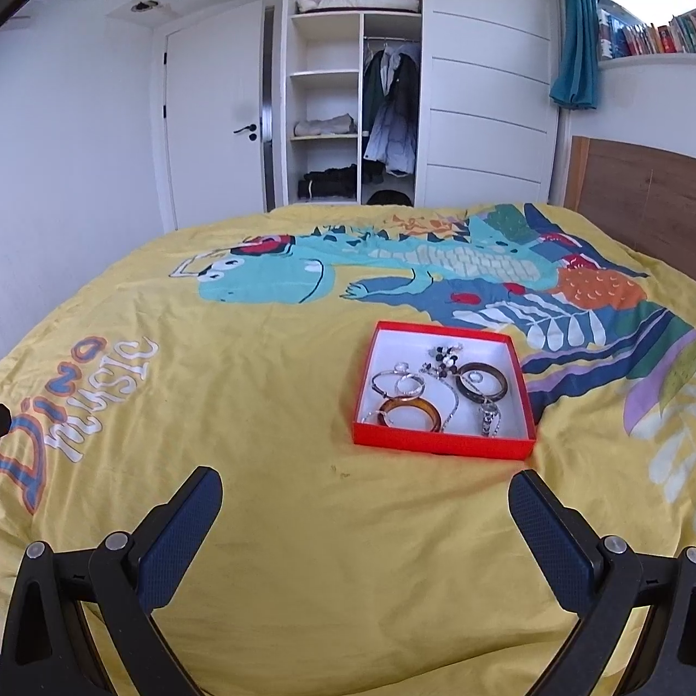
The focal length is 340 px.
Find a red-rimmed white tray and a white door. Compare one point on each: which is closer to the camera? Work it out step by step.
Red-rimmed white tray: at (440, 445), depth ≈ 35.1 cm
White door: at (216, 121), depth ≈ 157.4 cm
Depths: 35.1 < 157.4
Answer: red-rimmed white tray
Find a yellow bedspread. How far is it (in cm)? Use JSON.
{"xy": [276, 520], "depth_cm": 29.3}
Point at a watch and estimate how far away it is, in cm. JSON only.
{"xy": [489, 419], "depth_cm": 38.5}
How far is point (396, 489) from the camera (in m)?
0.323
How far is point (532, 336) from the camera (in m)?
0.529
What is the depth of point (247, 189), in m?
1.864
